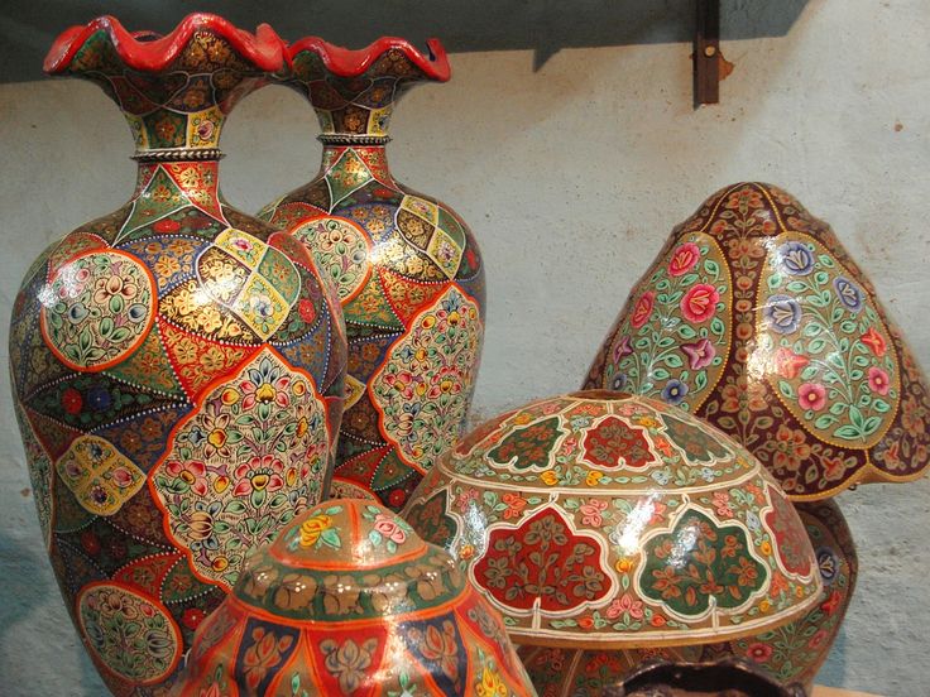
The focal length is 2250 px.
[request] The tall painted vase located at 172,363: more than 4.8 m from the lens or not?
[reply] No.
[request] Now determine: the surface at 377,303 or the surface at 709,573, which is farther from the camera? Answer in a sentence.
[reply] The surface at 377,303 is further away.
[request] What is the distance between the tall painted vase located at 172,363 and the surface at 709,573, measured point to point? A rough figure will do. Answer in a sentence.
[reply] I get 0.5 m.
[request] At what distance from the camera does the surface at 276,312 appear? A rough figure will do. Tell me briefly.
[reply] Somewhere near 2.0 m.
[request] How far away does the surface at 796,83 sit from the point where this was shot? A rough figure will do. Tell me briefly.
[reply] 2.8 m.
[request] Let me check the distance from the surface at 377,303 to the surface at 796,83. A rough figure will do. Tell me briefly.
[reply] 0.8 m
